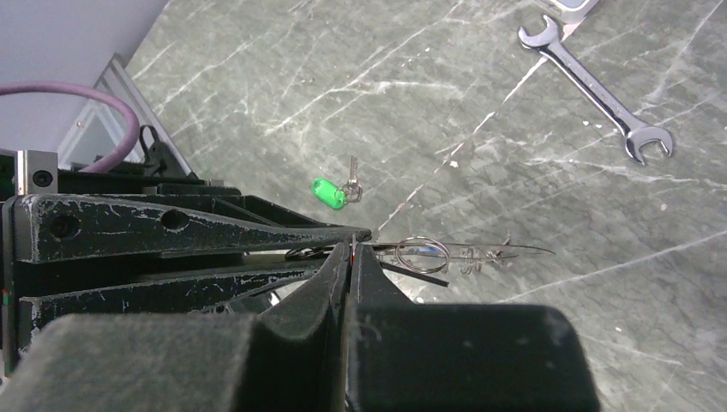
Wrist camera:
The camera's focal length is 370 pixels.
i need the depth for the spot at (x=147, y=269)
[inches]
It's 5.6in away.

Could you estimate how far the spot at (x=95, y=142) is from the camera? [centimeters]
Around 61.9cm.

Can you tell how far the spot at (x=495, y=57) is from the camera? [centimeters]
The spot at (x=495, y=57) sits about 36.8cm away.

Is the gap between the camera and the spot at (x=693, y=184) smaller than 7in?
no

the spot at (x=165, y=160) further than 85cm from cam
no

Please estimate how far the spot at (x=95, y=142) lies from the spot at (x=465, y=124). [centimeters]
approx 60.9cm

